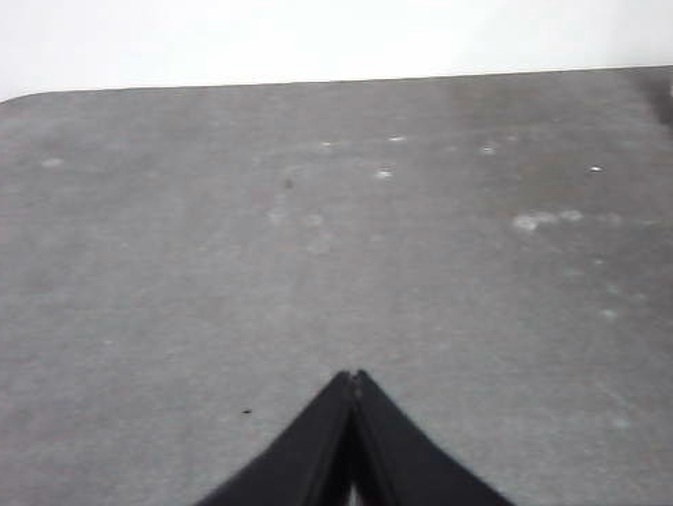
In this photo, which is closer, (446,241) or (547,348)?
(547,348)

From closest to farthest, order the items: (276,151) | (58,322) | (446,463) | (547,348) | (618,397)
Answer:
(446,463)
(618,397)
(547,348)
(58,322)
(276,151)

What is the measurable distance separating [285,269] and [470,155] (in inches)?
8.65

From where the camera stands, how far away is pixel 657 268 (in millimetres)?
375

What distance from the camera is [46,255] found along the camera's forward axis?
0.421 m

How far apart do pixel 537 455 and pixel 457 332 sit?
0.282 feet

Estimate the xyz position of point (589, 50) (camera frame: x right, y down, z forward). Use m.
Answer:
(0.287, -0.230, 0.715)

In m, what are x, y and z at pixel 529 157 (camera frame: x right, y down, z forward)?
(0.161, -0.080, 0.522)

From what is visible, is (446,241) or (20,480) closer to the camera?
(20,480)

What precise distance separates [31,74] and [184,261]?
1.459 feet

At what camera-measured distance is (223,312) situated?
35.9 cm

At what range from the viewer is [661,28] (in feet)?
2.308

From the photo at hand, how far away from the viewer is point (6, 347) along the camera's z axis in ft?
1.121

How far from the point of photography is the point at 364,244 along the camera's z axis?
1.364 ft

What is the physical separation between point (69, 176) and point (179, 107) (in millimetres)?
177

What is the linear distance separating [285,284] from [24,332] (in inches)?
5.76

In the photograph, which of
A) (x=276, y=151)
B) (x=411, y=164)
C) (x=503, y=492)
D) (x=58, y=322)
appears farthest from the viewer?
(x=276, y=151)

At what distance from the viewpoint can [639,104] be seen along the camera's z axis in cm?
61.4

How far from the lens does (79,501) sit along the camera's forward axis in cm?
25.5

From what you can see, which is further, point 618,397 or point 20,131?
point 20,131

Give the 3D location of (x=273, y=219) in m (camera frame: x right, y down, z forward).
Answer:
(-0.045, -0.024, 0.450)

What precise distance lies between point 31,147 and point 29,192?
10.5cm

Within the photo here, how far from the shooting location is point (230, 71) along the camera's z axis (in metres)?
0.721
